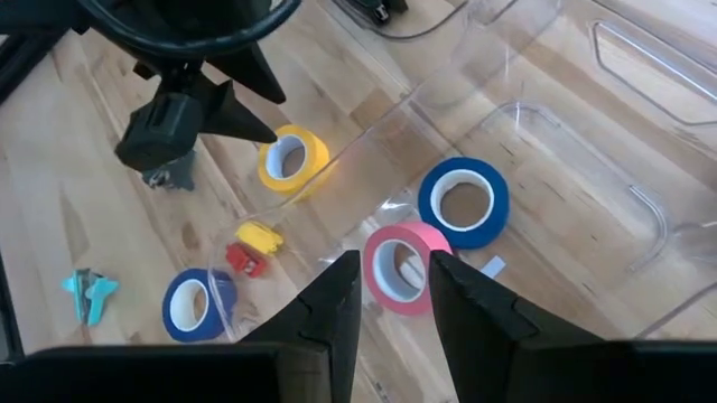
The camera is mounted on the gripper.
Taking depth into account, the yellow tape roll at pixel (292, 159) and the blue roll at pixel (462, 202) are 15.8 centimeters apart.
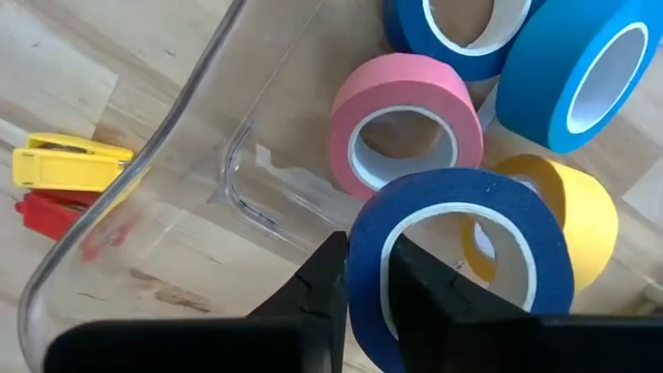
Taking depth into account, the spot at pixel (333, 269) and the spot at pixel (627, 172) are 19.9 centimeters apart.
